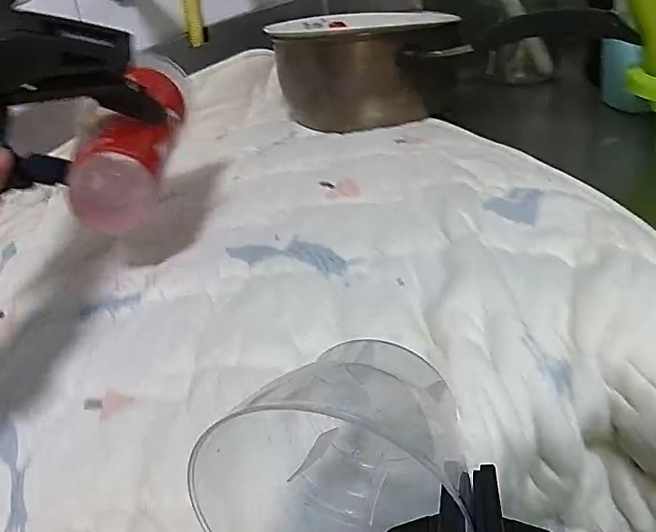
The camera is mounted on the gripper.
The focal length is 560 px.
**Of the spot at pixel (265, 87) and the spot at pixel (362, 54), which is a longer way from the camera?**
That's the spot at pixel (265, 87).

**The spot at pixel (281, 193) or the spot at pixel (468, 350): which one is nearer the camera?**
Pretty sure it's the spot at pixel (468, 350).

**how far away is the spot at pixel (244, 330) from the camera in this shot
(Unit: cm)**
The depth is 28.4 cm.

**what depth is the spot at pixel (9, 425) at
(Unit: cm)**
Roughly 27.2 cm.

